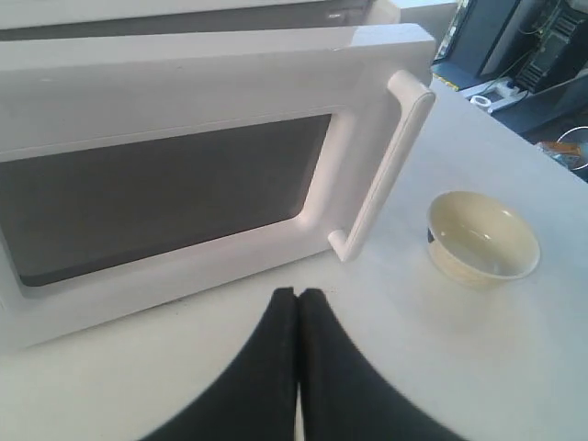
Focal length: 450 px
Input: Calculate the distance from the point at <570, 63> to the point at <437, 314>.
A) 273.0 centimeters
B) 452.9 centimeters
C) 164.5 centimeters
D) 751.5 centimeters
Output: A
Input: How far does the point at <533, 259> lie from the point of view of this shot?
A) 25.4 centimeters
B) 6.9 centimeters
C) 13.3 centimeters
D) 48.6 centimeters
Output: D
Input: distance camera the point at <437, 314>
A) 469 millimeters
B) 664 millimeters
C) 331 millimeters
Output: A
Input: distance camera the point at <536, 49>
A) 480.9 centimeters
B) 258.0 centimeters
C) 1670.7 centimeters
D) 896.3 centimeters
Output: B
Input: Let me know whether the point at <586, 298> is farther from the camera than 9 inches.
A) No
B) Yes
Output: B
